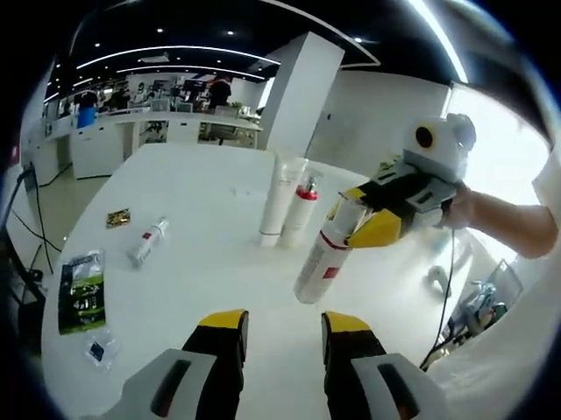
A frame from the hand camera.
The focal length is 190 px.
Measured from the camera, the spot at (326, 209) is 24.2 inches away.
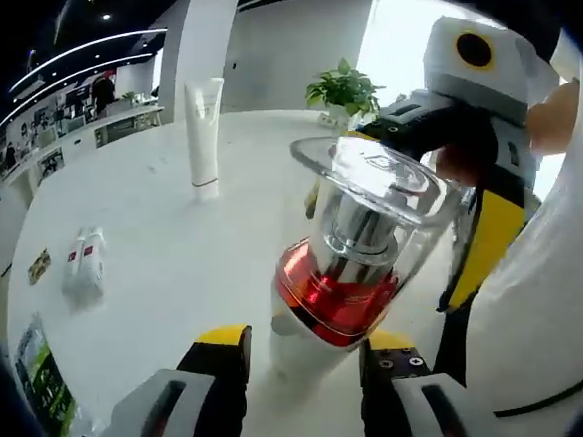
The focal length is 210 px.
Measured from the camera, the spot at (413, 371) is 2.1 inches away.
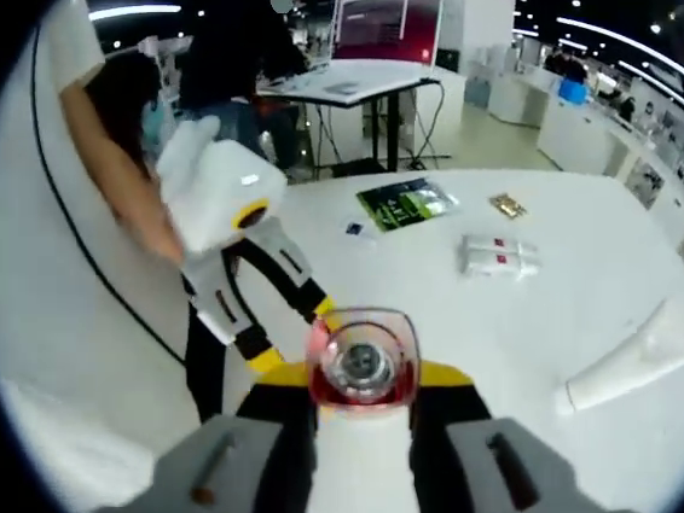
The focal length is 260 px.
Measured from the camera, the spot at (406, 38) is 15.2 inches away.
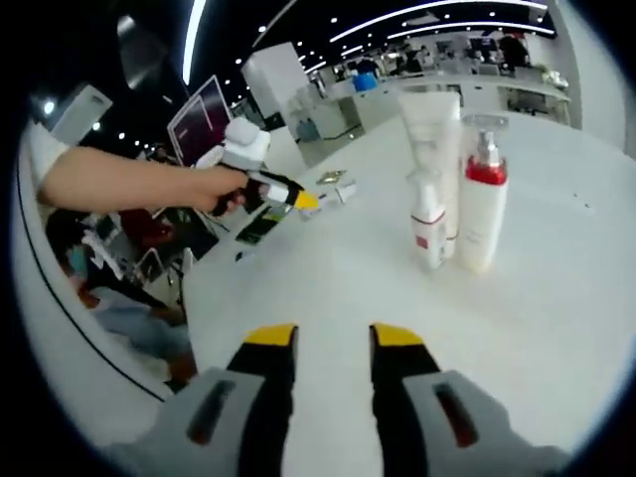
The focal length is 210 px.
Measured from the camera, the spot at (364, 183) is 17.2 inches away.
